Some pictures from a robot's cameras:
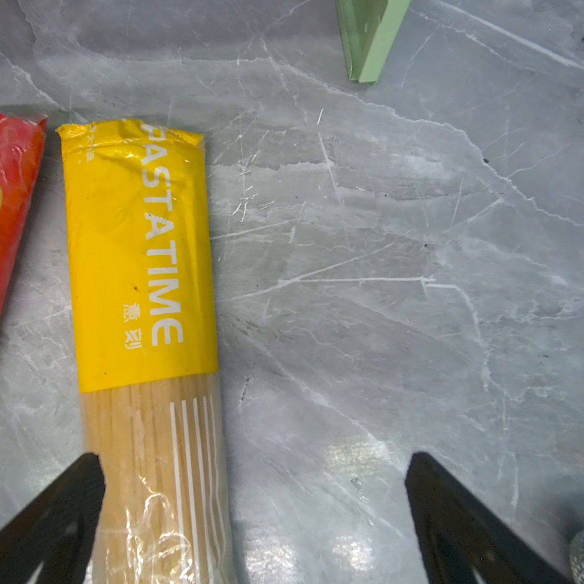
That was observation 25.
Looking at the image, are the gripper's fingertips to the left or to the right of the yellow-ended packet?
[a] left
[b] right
b
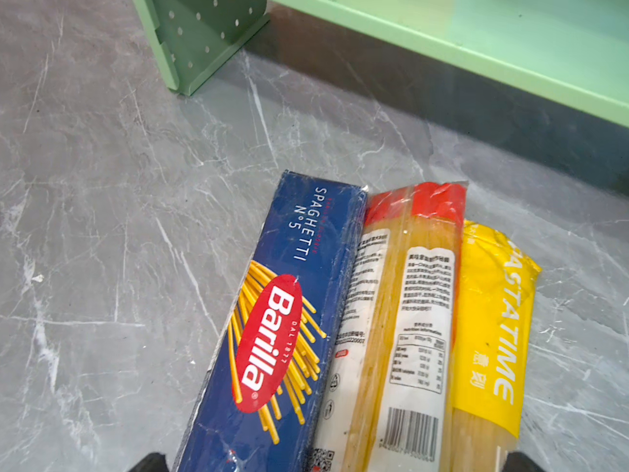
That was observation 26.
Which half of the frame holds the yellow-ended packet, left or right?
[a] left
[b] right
b
